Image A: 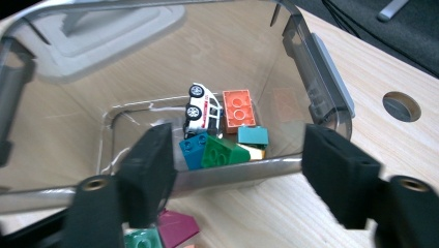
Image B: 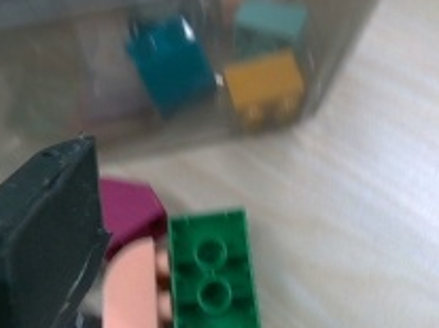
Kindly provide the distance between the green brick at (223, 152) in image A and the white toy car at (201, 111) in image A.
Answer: about 2.1 inches
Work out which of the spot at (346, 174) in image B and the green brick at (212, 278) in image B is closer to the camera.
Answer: the green brick at (212, 278) in image B
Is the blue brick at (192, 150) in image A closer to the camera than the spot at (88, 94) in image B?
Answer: no
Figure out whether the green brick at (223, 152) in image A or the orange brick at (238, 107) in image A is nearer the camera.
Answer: the green brick
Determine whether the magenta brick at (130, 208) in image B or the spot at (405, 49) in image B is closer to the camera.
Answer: the magenta brick at (130, 208) in image B
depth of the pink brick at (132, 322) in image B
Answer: about 6.6 inches
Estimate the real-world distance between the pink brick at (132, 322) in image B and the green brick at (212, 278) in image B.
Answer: about 1.3 inches
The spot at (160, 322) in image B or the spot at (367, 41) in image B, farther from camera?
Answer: the spot at (367, 41) in image B
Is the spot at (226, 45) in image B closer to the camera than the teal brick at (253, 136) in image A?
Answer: yes
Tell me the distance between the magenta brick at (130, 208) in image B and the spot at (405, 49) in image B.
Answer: about 6.6 inches
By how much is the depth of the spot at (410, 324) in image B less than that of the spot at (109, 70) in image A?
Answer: 4.9 inches
